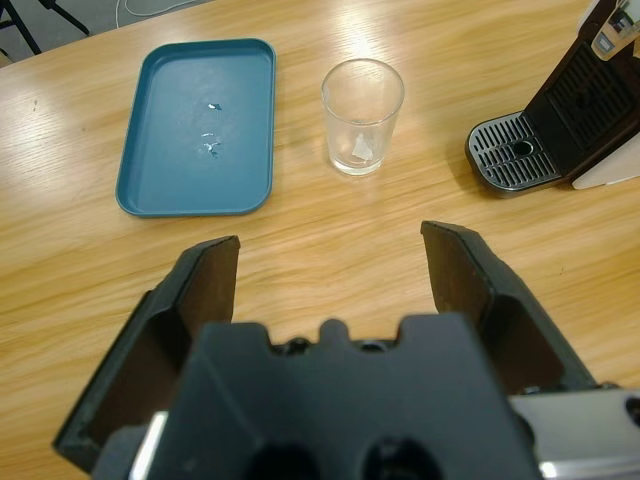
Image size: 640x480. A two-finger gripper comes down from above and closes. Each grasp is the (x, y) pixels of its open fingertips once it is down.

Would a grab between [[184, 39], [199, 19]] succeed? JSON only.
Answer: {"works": false, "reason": "misses"}

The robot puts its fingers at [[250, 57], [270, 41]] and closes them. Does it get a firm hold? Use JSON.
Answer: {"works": true}

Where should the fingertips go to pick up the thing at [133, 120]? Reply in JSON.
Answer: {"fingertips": [[260, 122], [284, 121]]}

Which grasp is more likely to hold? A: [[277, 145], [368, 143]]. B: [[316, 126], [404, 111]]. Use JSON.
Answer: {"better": "B", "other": "finger_hits_object"}

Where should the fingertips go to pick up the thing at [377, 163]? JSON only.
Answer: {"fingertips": [[314, 107], [408, 114]]}

